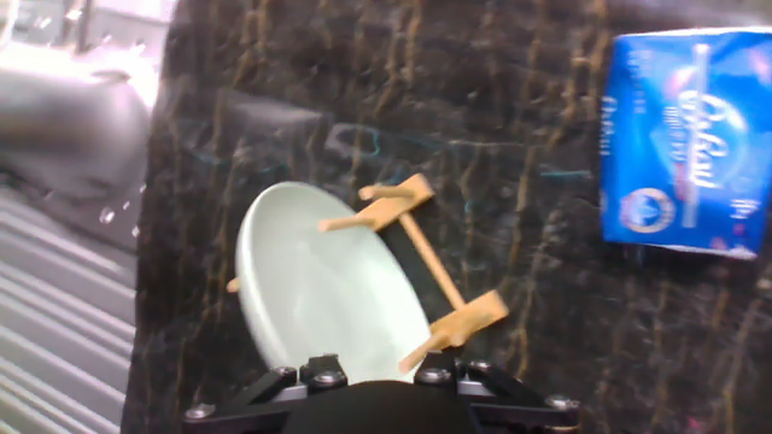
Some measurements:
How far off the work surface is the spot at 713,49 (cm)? About 4.8 cm
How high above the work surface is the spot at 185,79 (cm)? About 0.0 cm
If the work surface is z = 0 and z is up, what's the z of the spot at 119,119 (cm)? About 3.9 cm
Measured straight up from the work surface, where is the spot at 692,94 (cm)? About 5.0 cm
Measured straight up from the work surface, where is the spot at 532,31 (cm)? About 0.0 cm
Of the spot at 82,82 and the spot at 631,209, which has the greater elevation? The spot at 82,82
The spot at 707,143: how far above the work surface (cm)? About 4.9 cm
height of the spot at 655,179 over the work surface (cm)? About 4.9 cm
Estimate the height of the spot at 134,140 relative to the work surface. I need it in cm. About 2.3 cm
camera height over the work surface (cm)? About 44.3 cm
